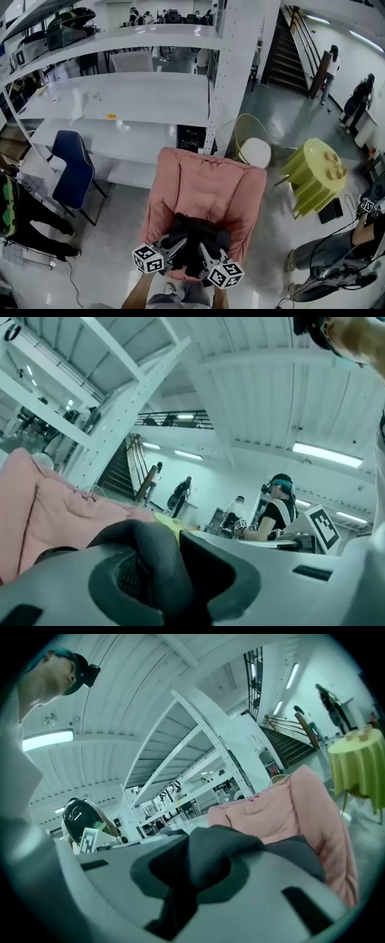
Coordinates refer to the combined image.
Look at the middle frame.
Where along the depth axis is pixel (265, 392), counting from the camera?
It's about 1.71 m away.
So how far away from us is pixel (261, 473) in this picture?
It's roughly 3.80 m from the lens.
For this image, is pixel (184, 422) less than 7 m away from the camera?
yes
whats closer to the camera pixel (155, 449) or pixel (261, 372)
Pixel (261, 372).
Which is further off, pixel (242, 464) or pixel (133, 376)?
Pixel (242, 464) sits farther back.
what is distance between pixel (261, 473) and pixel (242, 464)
Around 0.63 m, point to point.
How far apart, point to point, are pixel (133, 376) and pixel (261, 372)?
I get 1.79 m.
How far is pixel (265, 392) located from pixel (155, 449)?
Close to 4.66 m.
